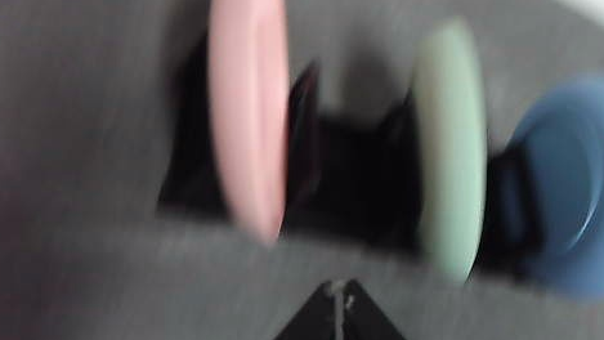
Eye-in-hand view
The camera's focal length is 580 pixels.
To be level with the green plate located at (448, 98), the gripper must still advance 25.6 cm.
The side-to-side move that centers the gripper on the pink plate located at (247, 18) is 4.6 cm to the left.
The fingertips would draw level with the pink plate located at (247, 18) after a forward move of 18.5 cm.
To bring the tool in line with the green plate located at (448, 98), nudge it right.
